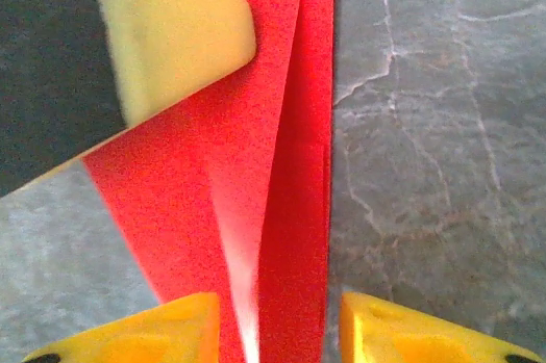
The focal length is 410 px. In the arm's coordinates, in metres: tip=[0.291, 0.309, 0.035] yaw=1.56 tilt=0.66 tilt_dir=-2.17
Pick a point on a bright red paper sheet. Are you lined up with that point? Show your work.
Bright red paper sheet: pixel (214, 188)
Spot straight below the gripper: (311, 288)
Gap right in the picture: about -0.031 m
Gap up in the picture: about 0.023 m
Picture right, in the arm's axes = (cos(yaw), sin(yaw)) = (cos(1.56), sin(1.56)) = (0.011, 1.000)
Picture up, in the arm's axes = (-sin(yaw), cos(yaw)) = (-1.000, 0.011)
Move = gap right * picture right + gap up * picture up = -0.031 * (0.011, 1.000) + 0.023 * (-1.000, 0.011) = (-0.023, -0.031) m
Goal = tip + move = (0.291, 0.309) + (-0.023, -0.031) = (0.268, 0.278) m
Length of the move = sqrt((-0.023)^2 + (-0.031)^2) = 0.039 m
Lined up (within 0.02 m)? 0.039 >= 0.02, so no
